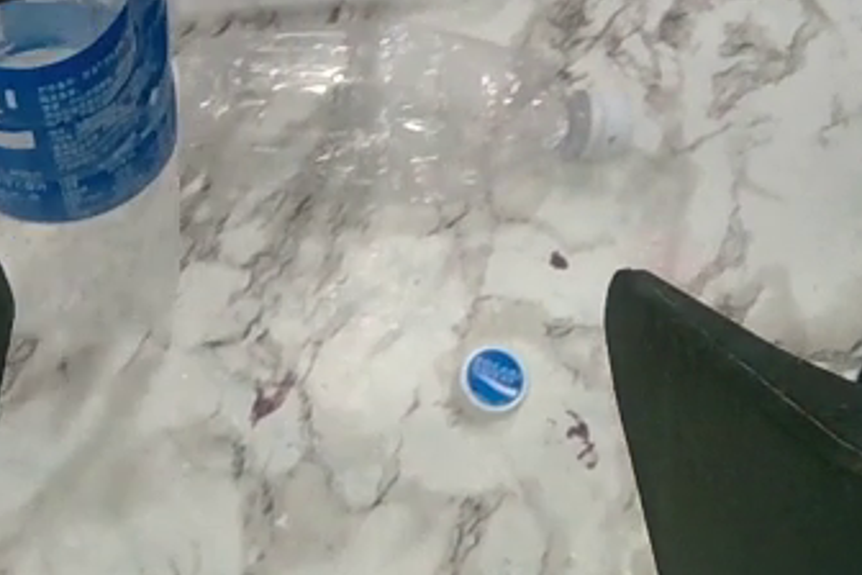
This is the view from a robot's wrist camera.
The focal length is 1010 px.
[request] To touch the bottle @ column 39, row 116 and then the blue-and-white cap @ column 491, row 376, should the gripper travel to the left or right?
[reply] right
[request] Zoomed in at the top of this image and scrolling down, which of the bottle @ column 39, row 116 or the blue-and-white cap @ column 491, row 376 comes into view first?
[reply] the bottle
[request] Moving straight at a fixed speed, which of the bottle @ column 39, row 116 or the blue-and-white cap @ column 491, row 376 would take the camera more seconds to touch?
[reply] the blue-and-white cap
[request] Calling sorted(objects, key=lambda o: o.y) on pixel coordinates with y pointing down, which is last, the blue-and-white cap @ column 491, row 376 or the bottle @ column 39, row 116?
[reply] the blue-and-white cap
